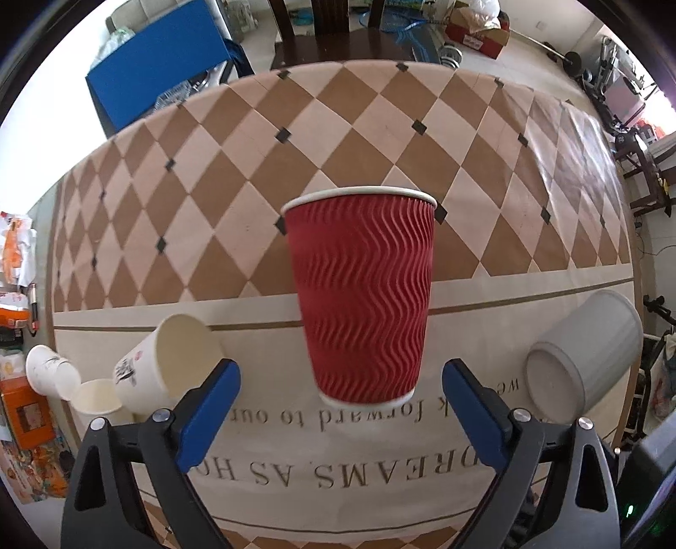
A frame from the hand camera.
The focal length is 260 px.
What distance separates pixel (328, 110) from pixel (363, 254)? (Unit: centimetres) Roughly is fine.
about 17 cm

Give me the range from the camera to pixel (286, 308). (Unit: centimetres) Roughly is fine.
about 19 cm

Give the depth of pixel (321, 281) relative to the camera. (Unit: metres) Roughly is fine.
about 0.12 m

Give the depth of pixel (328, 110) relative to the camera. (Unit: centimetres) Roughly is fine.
about 20 cm

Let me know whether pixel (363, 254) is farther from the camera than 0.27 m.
no

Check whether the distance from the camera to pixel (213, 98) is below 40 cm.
yes

